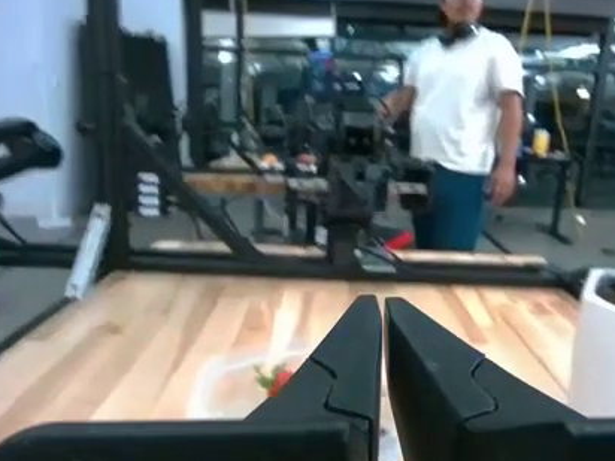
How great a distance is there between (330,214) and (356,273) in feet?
0.335

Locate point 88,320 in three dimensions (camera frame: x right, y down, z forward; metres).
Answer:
(-0.263, 0.108, 0.610)

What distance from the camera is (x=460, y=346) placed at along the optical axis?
0.255 feet

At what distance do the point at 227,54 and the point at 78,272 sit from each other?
11.665 feet

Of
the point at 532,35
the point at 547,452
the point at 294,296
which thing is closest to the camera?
the point at 547,452

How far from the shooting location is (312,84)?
14.042 ft

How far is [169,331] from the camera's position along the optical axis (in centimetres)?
58.6

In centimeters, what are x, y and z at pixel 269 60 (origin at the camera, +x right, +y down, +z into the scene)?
(-31.7, -145.0, 419.5)

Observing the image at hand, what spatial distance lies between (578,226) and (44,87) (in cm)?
451.6

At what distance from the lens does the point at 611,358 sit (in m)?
0.342

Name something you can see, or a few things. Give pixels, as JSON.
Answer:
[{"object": "person", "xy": [460, 109]}]

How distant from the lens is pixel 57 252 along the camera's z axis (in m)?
0.811

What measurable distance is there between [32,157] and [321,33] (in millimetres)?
3952

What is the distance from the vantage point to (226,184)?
1796 mm

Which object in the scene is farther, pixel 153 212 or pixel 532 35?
pixel 532 35

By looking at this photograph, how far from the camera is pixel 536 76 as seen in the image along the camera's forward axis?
4.262m

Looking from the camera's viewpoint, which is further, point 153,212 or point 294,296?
point 153,212

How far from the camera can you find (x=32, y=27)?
378.1 centimetres
